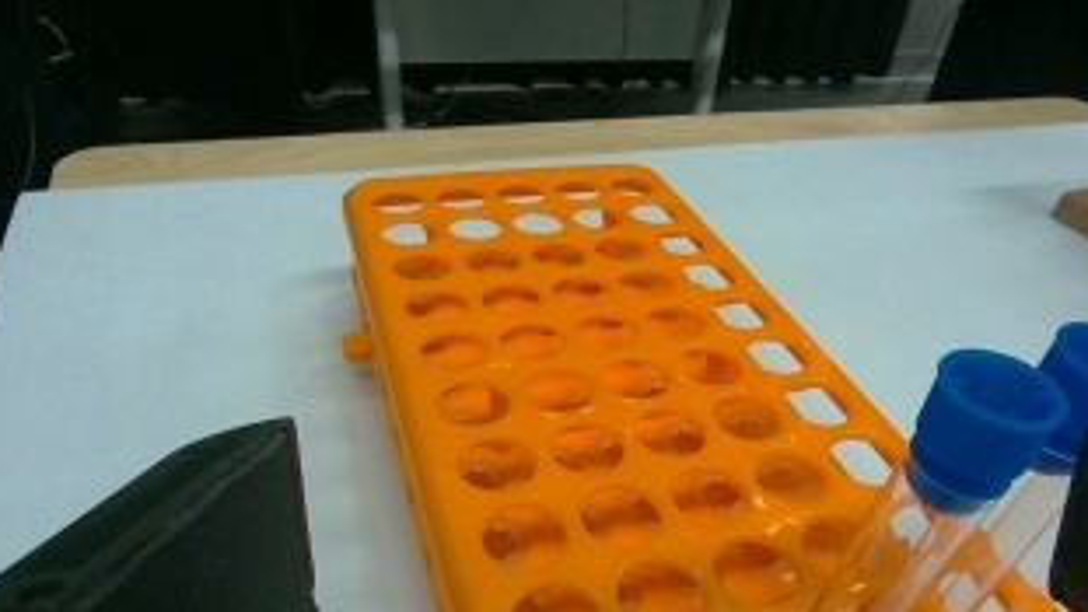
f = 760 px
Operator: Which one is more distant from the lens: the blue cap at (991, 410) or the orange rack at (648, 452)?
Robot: the orange rack
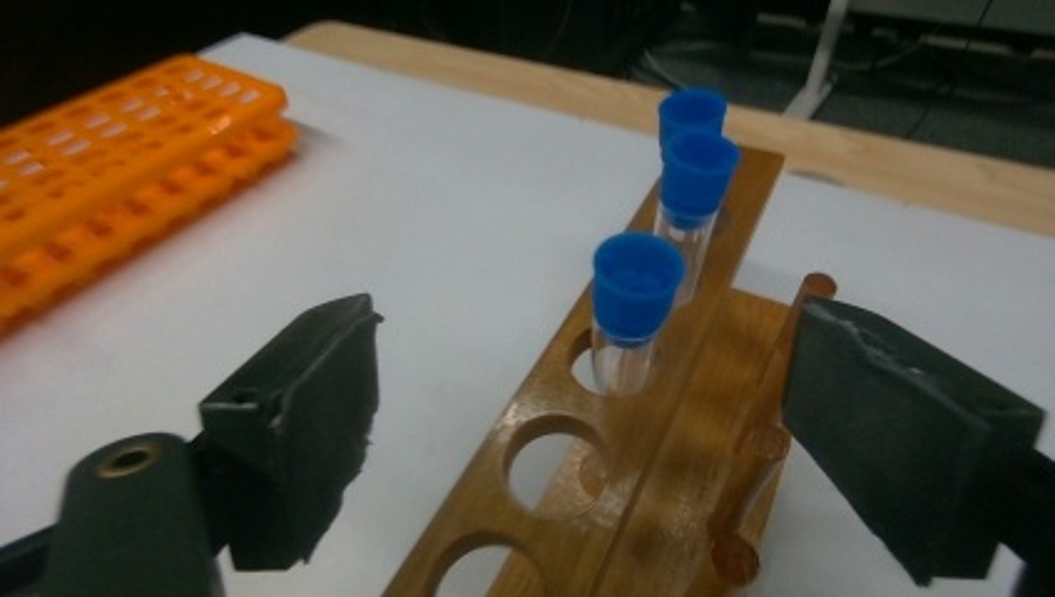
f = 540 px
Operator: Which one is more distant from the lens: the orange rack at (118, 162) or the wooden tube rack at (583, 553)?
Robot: the orange rack
